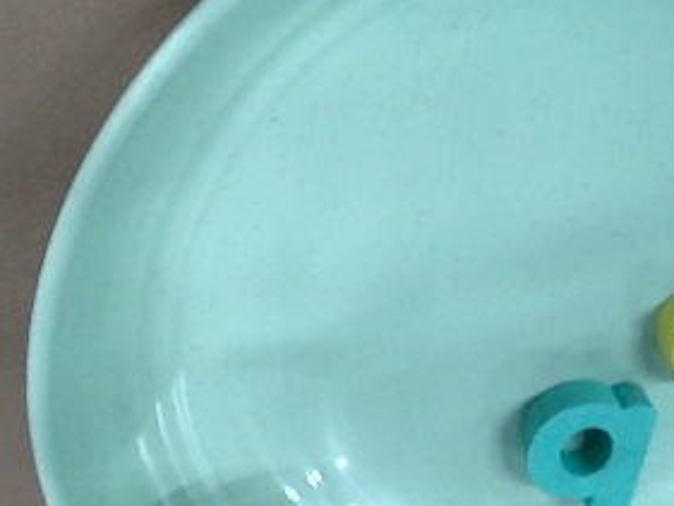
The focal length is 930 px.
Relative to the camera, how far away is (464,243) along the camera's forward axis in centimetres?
16.4

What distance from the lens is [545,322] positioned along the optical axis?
172 millimetres

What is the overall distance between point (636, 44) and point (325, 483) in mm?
102

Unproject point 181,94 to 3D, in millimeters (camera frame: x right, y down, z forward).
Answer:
(-22, -22, 133)

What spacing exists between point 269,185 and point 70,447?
0.06m

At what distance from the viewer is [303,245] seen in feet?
0.53

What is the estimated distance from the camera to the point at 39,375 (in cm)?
14.3

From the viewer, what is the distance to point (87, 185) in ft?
0.42

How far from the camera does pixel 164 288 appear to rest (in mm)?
159

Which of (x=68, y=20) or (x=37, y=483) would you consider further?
(x=37, y=483)

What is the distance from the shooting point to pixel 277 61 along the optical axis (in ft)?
0.47

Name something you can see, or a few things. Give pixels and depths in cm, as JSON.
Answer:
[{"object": "green plate", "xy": [620, 87], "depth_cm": 15.1}]

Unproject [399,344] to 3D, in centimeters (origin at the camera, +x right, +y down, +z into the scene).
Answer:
(1.2, 1.7, 17.3)

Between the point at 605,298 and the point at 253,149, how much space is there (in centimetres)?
7.0

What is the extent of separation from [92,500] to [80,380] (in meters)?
0.02

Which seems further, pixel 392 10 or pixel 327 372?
pixel 327 372

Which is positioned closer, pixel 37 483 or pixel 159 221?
pixel 159 221

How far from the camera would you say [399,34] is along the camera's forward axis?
14.5cm
